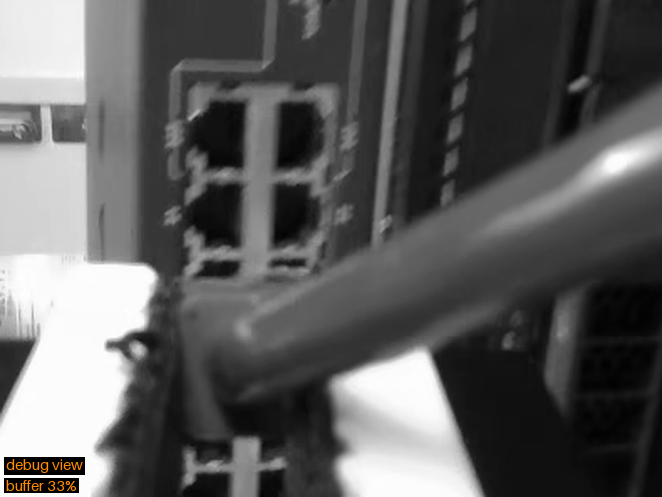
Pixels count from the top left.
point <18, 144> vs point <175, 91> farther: point <18, 144>
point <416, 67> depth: 6.6 inches
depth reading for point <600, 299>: 7.3 inches
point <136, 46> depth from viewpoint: 6.5 inches
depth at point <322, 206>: 7.1 inches
